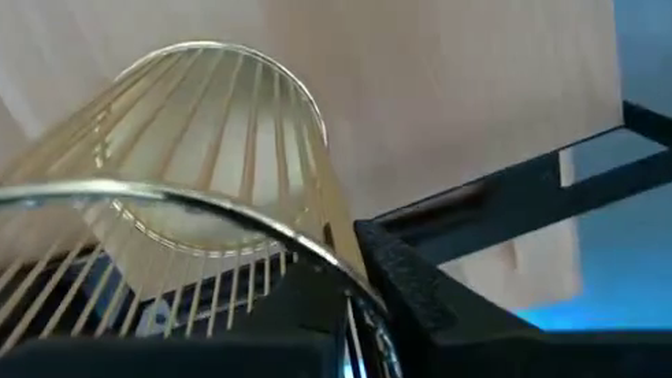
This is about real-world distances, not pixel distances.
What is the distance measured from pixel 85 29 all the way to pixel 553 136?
12.79 inches

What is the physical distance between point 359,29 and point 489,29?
0.281 feet

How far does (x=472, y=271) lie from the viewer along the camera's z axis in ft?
1.23

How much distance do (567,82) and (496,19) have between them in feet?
0.23

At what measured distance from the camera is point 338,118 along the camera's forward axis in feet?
1.01

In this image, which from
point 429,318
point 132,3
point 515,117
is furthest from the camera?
point 515,117

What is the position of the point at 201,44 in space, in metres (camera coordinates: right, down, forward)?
(-0.084, -0.090, 0.269)

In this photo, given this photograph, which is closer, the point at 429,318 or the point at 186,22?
the point at 429,318

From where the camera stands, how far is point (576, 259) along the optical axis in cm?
38.9

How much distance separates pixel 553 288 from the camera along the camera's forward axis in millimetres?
395

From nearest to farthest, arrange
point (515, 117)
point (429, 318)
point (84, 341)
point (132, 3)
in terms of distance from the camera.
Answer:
1. point (84, 341)
2. point (429, 318)
3. point (132, 3)
4. point (515, 117)

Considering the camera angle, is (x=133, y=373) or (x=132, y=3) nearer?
(x=133, y=373)

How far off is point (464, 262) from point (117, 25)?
1.005 feet

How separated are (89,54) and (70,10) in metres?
0.03

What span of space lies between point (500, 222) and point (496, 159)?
0.05 m

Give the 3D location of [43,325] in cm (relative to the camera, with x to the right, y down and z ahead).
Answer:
(-18.7, 8.7, 27.6)

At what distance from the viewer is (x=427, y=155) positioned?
0.33 m

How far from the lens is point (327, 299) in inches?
2.72

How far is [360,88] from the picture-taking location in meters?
0.30

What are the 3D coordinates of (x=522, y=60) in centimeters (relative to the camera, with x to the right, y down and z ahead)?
(12.5, -8.6, 30.3)

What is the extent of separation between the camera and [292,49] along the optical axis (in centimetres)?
28.3

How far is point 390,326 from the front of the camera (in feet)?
0.23
